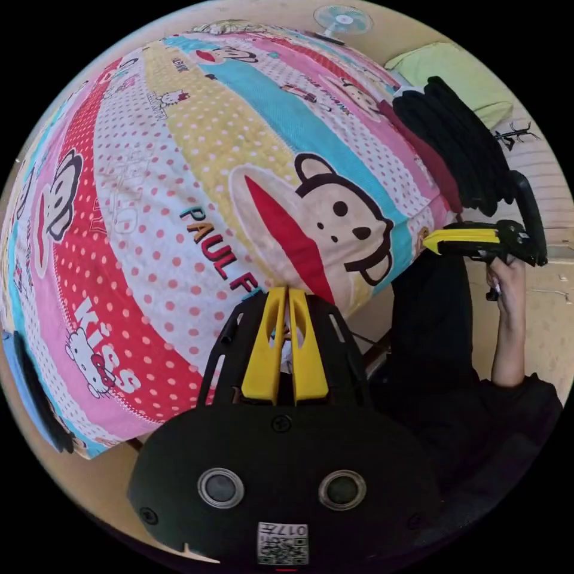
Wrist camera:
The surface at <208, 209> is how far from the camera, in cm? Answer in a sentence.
The z-distance from the camera to the surface at <208, 209> is 14 cm.
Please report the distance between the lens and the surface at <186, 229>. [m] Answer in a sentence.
Measured from the camera, the surface at <186, 229> is 0.14 m away.
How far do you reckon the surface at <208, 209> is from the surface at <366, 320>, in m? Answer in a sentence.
distance from the surface at <208, 209> to the surface at <366, 320> is roughly 1.17 m
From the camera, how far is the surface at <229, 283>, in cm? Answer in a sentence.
Seen from the camera, the surface at <229, 283> lies at a depth of 15 cm.
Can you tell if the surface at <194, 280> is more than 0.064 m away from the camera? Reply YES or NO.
YES
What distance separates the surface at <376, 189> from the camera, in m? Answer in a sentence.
From the viewpoint of this photo, the surface at <376, 189> is 0.22 m away.
